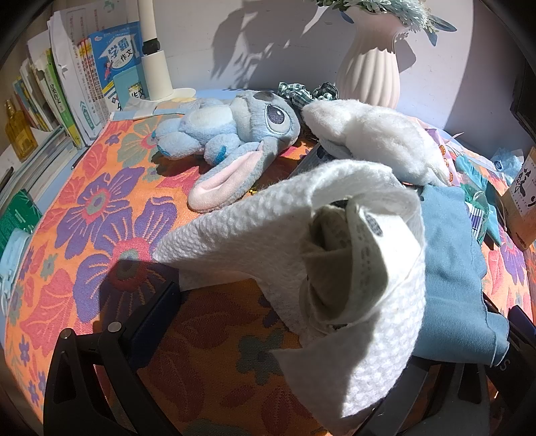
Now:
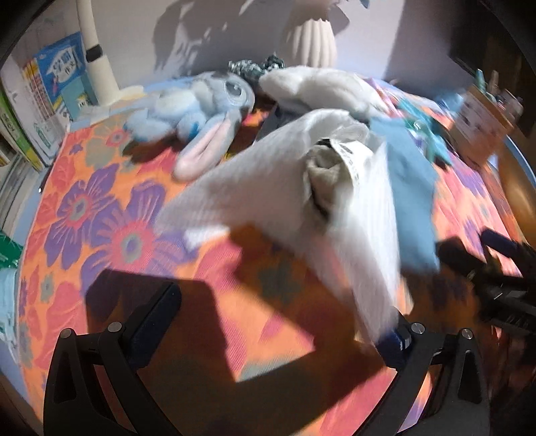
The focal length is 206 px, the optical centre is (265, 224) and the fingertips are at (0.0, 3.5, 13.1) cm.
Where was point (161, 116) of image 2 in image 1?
[190, 131]
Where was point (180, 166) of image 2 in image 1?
[195, 193]
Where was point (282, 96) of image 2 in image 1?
[322, 134]
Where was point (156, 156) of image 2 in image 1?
[181, 172]
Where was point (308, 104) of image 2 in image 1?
[352, 152]
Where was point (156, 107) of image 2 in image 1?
[189, 118]
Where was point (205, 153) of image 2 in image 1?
[226, 184]
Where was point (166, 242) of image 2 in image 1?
[158, 274]
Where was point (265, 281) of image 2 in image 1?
[244, 353]
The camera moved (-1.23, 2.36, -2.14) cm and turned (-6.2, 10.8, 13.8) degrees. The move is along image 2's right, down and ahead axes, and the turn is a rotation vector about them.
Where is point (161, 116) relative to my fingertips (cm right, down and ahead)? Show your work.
Match in image 1: (190, 131)
Lens distortion: too large to triangulate
Estimated depth ~ 14.2 cm
Right of the camera ~ -8.9 cm
Down from the camera ~ -9.1 cm
Offset = (right, down, depth) - fingertips = (-8.9, -9.1, 14.2) - (0.0, 3.5, 13.1) = (-8.9, -12.6, 1.1) cm
Is that point where the fingertips would close? no
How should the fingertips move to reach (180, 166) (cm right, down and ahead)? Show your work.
Match in image 1: (195, 193)
Lens distortion: too large to triangulate
Estimated depth ~ 14.2 cm
Right of the camera ~ -6.4 cm
Down from the camera ~ -4.3 cm
Offset = (right, down, depth) - fingertips = (-6.4, -4.3, 14.2) - (0.0, 3.5, 13.1) = (-6.4, -7.8, 1.1) cm
Is that point where the fingertips would close? no
